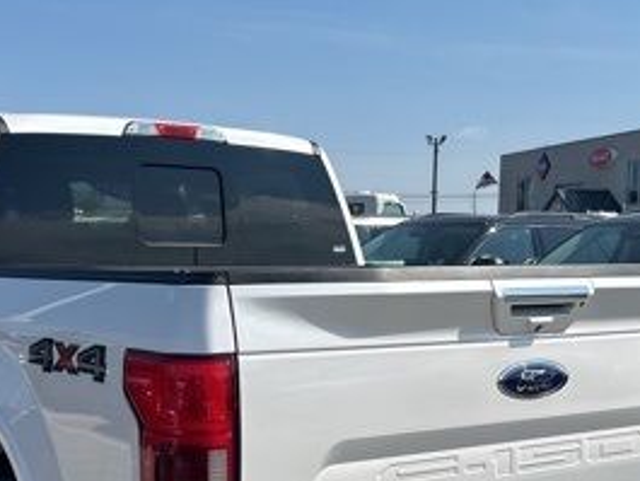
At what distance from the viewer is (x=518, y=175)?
2461 inches

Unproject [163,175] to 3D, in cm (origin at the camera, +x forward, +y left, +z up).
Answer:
(479, 66, 27)

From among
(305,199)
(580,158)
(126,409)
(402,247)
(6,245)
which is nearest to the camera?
(126,409)

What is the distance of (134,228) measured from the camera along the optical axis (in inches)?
184

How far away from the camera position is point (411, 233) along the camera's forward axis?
1411 centimetres

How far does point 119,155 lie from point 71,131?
225mm

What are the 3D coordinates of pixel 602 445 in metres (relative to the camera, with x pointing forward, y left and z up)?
(3.33, -0.85, -0.62)

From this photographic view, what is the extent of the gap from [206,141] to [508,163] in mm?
59963

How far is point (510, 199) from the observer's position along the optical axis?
63.2m

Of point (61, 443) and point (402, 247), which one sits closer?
point (61, 443)

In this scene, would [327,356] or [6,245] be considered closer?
[327,356]

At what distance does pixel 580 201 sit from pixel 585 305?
41051mm

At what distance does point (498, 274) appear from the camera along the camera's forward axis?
311 centimetres

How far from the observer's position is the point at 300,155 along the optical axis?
528 centimetres

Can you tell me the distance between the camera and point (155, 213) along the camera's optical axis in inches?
187

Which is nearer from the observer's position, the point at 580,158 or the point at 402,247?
the point at 402,247

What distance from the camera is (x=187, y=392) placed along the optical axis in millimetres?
2561

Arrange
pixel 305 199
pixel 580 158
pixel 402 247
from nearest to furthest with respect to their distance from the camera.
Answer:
pixel 305 199, pixel 402 247, pixel 580 158

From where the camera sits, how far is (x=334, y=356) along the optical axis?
274 cm

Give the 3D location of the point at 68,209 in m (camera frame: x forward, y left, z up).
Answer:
(4.50, 0.99, 0.12)

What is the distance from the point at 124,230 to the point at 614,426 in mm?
2215

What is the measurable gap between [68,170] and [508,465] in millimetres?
2261

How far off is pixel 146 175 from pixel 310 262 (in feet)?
2.85
